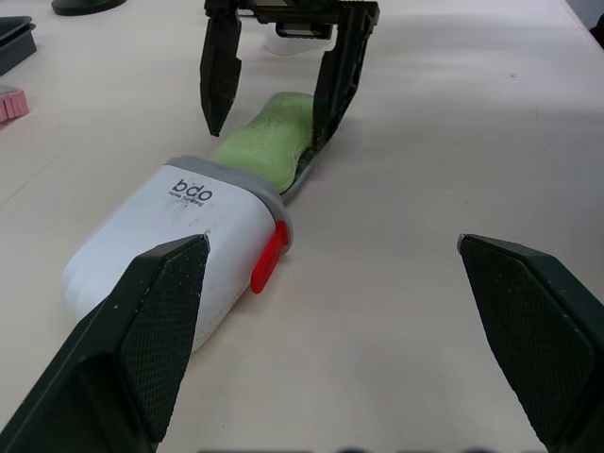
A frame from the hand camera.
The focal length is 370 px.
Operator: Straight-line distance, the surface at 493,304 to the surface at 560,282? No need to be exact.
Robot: 2 cm
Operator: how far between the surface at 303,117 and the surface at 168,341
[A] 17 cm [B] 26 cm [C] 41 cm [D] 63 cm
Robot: [A] 17 cm
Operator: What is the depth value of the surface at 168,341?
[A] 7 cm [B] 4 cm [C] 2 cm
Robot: [A] 7 cm
